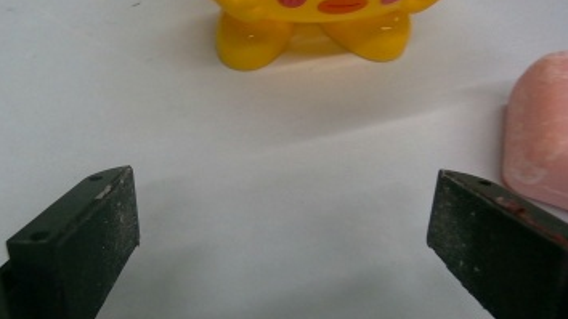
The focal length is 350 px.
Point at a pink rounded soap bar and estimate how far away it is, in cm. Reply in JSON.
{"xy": [551, 133], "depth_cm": 10.8}
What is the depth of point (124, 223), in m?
0.085
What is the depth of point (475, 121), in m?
0.142
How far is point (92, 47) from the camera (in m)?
0.161
